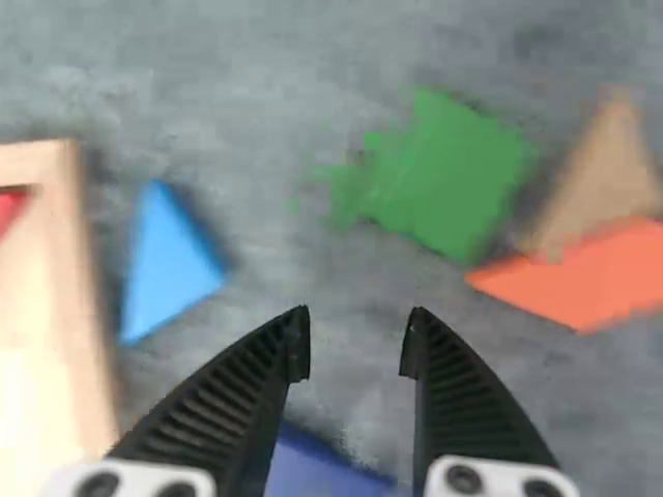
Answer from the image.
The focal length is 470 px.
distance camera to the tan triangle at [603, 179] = 13.2 cm.
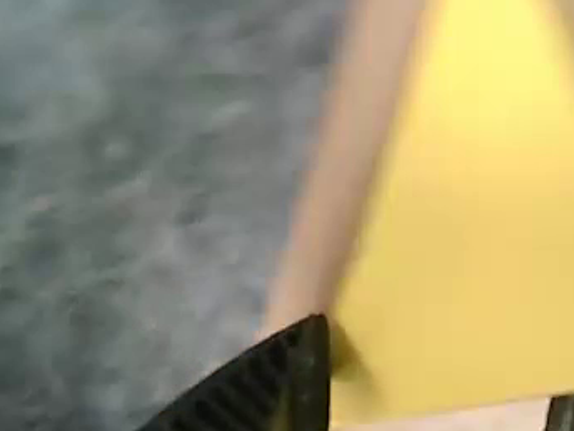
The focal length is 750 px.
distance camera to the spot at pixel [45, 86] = 14.7 cm.
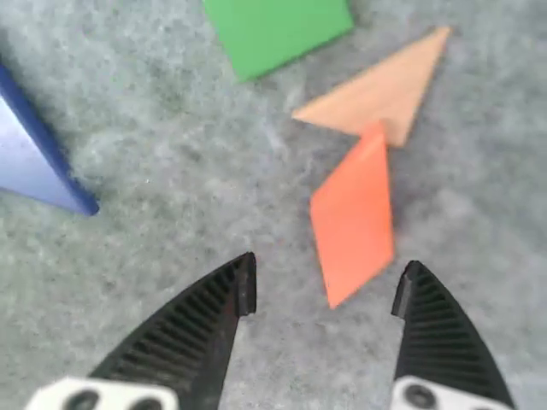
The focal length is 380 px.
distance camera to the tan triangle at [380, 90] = 12.4 cm.
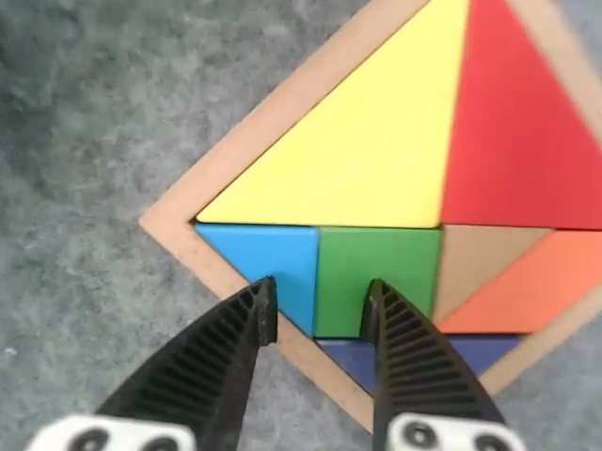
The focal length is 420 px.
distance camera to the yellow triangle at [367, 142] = 12.2 cm.
